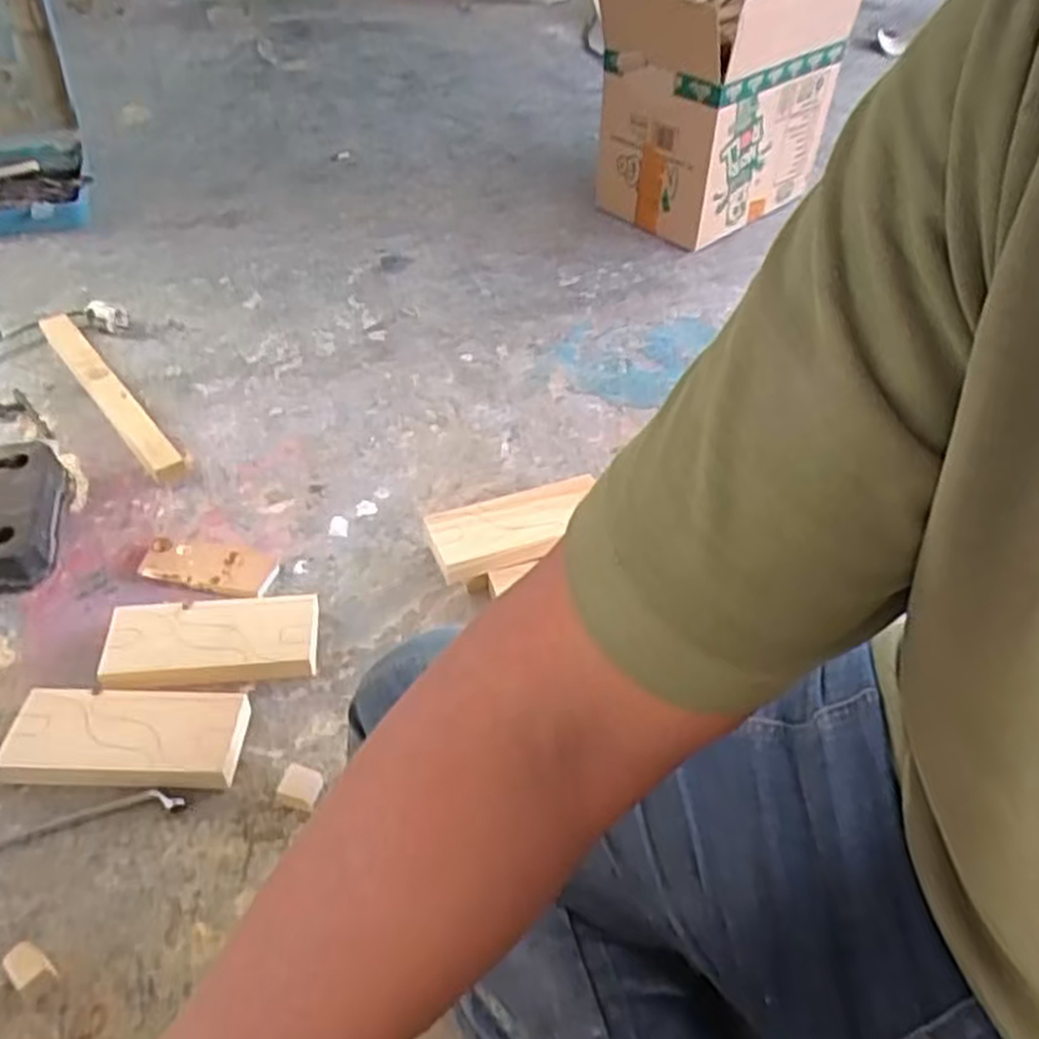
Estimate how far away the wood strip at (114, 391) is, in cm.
102.6
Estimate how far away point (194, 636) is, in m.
0.751
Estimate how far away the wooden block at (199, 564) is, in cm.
83.8
